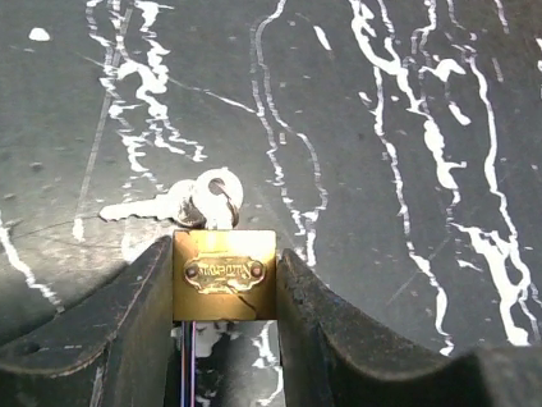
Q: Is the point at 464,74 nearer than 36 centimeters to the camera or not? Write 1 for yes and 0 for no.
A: 1
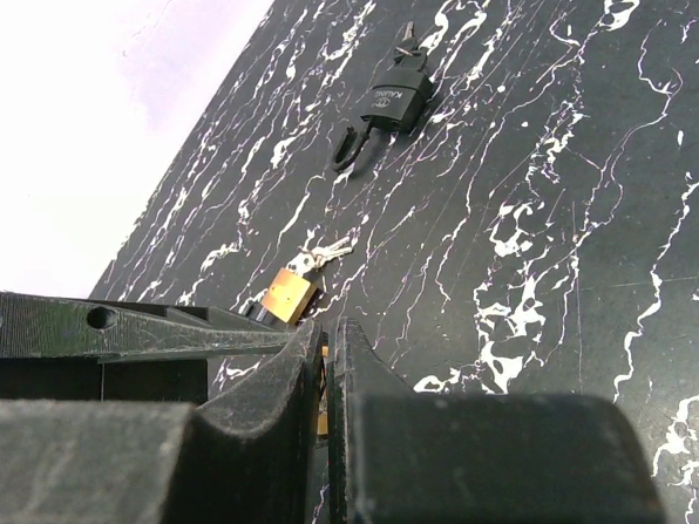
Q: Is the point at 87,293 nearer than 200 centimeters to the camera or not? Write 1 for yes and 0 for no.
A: 1
